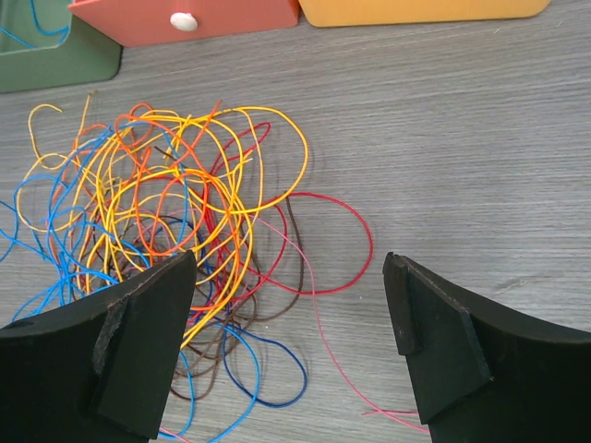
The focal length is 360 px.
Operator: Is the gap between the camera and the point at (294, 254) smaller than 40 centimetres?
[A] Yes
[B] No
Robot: A
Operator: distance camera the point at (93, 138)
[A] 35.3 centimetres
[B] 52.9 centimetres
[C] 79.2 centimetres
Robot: A
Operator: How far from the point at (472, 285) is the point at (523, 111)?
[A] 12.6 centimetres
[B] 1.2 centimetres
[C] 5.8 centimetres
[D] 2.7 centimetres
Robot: A
